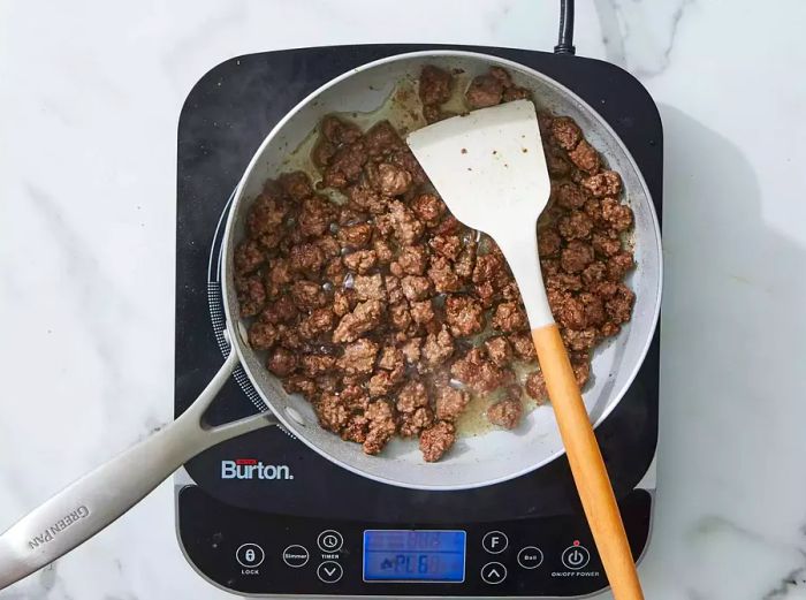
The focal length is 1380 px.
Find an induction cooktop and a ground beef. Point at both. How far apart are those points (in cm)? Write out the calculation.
Induction cooktop: pixel (321, 496), depth ~ 88.6 cm
Ground beef: pixel (424, 278), depth ~ 88.4 cm
Gap across the image ~ 15.4 cm
Depth gap = 88.6 - 88.4 = 0.2 cm
Straight-line distance = sqrt(gap across the image**2 + depth gap**2) = sqrt(15.4**2 + 0.2**2) = 15.4 cm
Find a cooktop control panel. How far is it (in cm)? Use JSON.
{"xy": [396, 552], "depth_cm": 89.3}
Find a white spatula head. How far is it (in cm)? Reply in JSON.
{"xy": [494, 185], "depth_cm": 85.3}
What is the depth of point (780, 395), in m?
0.934
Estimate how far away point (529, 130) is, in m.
0.862
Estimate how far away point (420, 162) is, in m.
0.865
